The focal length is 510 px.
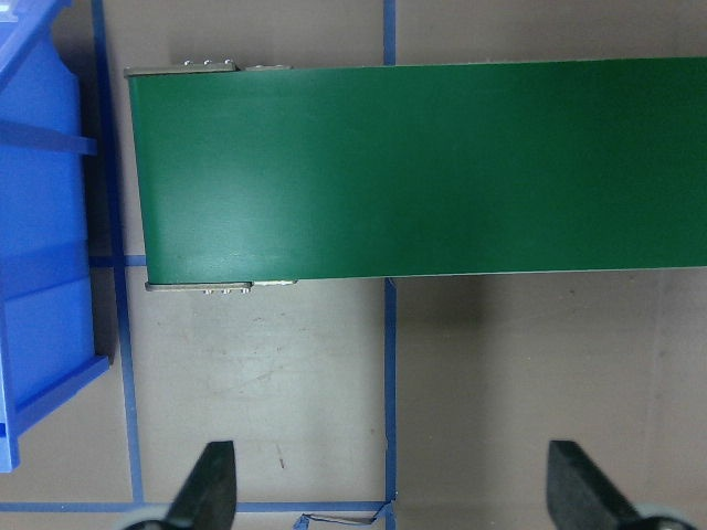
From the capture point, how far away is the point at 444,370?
45.4cm

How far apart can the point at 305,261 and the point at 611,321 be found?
10.87 inches

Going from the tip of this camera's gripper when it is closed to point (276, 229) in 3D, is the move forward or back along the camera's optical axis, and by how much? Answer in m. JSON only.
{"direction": "forward", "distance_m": 0.208}

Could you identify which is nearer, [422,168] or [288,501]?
[422,168]

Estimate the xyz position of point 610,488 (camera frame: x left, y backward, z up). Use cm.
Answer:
(-5.8, -11.8, -5.2)

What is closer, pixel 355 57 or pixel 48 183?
pixel 48 183

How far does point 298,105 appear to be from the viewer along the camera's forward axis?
355 millimetres

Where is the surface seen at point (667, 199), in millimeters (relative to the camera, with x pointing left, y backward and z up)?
(-219, -361, 46)

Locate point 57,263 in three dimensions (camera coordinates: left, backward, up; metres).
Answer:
(0.229, -0.388, 0.001)

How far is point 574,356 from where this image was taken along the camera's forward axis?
45.2 cm

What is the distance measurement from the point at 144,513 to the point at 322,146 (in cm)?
38.1

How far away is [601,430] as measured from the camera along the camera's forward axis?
46.3 cm

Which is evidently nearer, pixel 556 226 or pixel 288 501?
pixel 556 226

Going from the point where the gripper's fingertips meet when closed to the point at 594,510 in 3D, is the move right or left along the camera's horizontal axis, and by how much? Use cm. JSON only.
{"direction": "right", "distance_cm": 4.2}

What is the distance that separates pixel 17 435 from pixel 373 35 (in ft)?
1.259

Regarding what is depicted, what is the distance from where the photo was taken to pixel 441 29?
0.409 m

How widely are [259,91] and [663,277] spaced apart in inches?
14.49

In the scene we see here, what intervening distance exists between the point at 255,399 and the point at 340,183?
218 millimetres

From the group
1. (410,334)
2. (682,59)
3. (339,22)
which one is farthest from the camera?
(410,334)

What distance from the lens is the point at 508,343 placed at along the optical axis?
1.477 ft

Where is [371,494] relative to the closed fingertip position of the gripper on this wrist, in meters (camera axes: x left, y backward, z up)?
(-0.001, -0.313, -0.155)

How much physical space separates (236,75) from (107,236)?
18.9 centimetres

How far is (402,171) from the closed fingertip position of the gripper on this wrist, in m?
0.237

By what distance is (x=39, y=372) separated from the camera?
366 millimetres

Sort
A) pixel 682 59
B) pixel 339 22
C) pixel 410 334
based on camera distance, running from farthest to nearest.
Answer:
pixel 410 334
pixel 339 22
pixel 682 59

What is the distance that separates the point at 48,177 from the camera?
0.373 meters

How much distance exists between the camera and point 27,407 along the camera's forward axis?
34.1 cm
